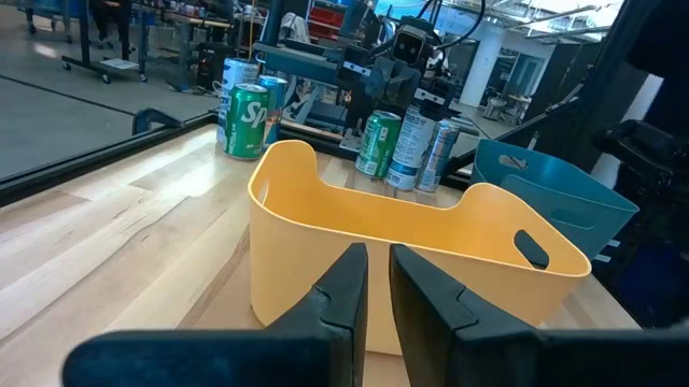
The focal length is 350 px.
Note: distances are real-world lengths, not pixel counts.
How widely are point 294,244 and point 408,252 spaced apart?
0.448 ft

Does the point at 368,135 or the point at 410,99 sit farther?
the point at 368,135

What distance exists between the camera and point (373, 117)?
646 mm

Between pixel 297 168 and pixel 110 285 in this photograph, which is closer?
pixel 110 285

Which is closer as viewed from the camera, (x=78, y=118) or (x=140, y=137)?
(x=140, y=137)

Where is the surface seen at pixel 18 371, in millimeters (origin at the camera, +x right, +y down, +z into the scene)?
(-203, 108, 214)

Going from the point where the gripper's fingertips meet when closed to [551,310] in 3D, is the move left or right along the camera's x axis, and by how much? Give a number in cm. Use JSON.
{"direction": "right", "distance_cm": 13.4}

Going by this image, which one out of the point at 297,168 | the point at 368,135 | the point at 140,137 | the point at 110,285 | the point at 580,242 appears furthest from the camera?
the point at 368,135

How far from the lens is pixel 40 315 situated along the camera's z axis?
0.250 metres

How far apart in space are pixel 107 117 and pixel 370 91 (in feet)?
10.538

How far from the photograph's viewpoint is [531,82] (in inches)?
159.02

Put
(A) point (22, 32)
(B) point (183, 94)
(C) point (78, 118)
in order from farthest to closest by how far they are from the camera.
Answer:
1. (A) point (22, 32)
2. (B) point (183, 94)
3. (C) point (78, 118)

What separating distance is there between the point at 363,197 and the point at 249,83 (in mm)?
340

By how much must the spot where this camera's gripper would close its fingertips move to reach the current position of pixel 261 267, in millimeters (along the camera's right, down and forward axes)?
(-72, 31, 139)

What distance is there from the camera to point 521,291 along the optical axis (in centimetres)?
23.4

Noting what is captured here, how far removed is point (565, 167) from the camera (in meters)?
0.639

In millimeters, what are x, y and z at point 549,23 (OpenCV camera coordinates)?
(2319, -2001, 3957)

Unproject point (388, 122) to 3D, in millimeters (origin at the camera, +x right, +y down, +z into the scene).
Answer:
(73, -135, 627)

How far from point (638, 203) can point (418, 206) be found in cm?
65.5

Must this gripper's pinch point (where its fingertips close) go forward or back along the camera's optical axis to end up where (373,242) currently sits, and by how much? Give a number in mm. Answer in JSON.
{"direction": "forward", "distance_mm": 114}

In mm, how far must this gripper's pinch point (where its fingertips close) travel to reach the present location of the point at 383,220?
310

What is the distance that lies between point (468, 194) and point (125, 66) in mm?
4954

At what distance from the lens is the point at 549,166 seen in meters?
0.667

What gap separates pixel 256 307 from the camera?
279 millimetres

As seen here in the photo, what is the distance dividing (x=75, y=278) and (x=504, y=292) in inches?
13.20

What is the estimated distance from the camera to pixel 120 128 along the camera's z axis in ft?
9.191

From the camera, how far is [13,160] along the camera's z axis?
2004 millimetres
